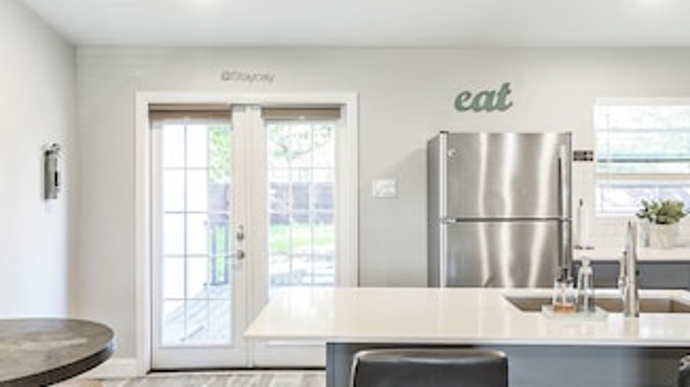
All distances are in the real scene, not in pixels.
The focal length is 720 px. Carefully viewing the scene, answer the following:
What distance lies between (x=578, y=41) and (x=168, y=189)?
309cm

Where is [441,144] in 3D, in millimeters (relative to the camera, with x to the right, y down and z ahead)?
(609, -298, 4565)

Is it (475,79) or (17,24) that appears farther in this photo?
(475,79)

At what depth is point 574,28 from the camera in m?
4.80

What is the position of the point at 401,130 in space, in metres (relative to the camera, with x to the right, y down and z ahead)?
(0.40, -0.44, 5.19)

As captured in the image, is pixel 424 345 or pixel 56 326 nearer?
pixel 424 345

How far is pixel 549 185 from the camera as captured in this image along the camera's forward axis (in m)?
4.51

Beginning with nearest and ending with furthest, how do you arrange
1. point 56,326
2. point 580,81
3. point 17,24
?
point 56,326 → point 17,24 → point 580,81

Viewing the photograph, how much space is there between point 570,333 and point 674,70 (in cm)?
370

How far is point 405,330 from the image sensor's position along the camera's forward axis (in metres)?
2.20

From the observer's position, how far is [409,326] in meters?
2.27

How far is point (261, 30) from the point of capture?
4891mm

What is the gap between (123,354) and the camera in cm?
516

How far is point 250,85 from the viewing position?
5238 millimetres

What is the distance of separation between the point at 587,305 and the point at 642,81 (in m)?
3.21

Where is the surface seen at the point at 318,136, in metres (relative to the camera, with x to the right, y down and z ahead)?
(-0.19, -0.41, 5.33)

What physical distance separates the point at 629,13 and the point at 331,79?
78.8 inches

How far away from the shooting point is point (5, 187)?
4032mm

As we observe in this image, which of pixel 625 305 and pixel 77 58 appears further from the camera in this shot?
pixel 77 58

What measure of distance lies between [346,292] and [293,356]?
2368mm

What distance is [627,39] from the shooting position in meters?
4.99

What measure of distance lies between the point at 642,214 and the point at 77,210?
3.99m

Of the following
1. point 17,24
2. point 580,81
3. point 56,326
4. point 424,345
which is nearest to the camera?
point 424,345
